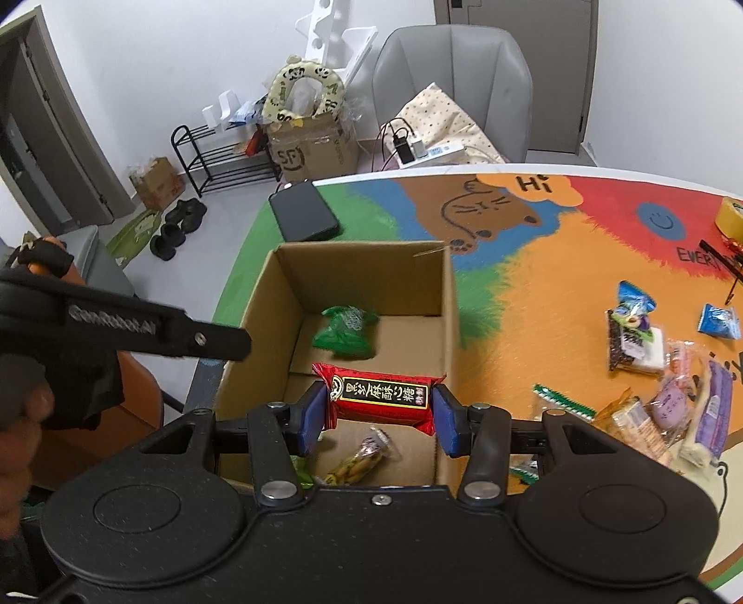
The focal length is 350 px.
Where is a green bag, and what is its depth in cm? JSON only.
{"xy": [345, 331], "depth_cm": 31.5}
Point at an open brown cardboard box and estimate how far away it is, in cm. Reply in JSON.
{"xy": [446, 298], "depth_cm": 24.5}
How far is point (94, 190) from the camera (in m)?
1.923
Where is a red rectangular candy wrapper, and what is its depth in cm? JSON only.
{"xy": [379, 395], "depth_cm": 13.5}
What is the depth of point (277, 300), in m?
0.309
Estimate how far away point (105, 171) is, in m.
1.841
